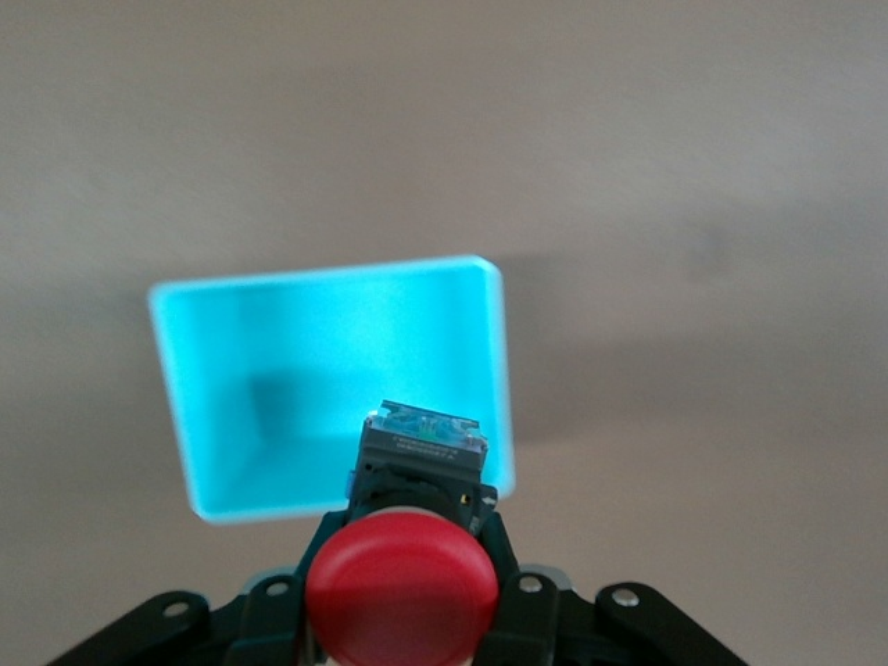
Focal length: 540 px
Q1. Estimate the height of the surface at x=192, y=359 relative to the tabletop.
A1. About 49 mm.

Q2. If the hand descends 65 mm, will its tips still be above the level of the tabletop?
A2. Yes.

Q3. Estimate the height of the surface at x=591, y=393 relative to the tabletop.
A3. About 0 mm.

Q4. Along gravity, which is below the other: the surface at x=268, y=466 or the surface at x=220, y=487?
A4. The surface at x=268, y=466.

